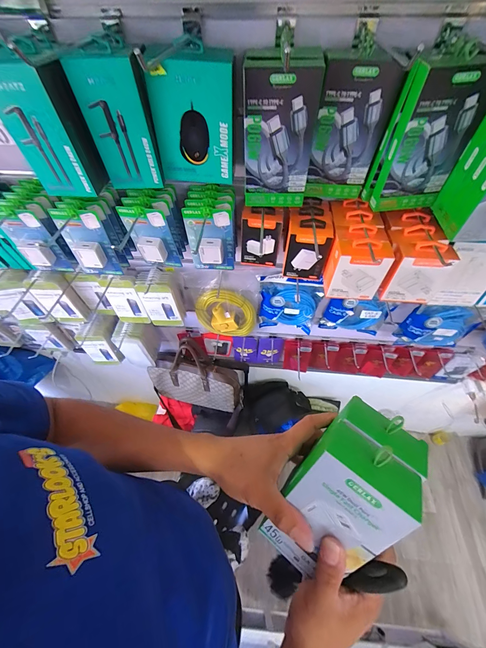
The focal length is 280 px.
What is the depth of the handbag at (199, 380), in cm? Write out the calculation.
Opposite edges: (158, 355), (234, 409)
True span: about 36.5 cm
Apparent span = sqrt((234 - 158)^2 + (409 - 355)^2) = 93 px
Depth = focal length * true span / apparent span = 280 * 36.5 / 93 = 109.9 cm
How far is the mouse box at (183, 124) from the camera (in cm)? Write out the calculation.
Opposite edges: (190, 48), (190, 183)
True span: about 20.0 cm
Apparent span = 183 - 48 = 135 px
Depth = focal length * true span / apparent span = 280 * 20.0 / 135 = 41.5 cm
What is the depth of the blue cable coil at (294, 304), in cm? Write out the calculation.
Opposite edges: (260, 296), (323, 296)
True span: about 17.9 cm
Apparent span = 323 - 260 = 63 px
Depth = focal length * true span / apparent span = 280 * 17.9 / 63 = 79.6 cm
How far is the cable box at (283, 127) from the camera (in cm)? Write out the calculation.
Opposite edges: (277, 47), (277, 206)
True span: about 22.4 cm
Apparent span = 206 - 47 = 159 px
Depth = focal length * true span / apparent span = 280 * 22.4 / 159 = 39.4 cm
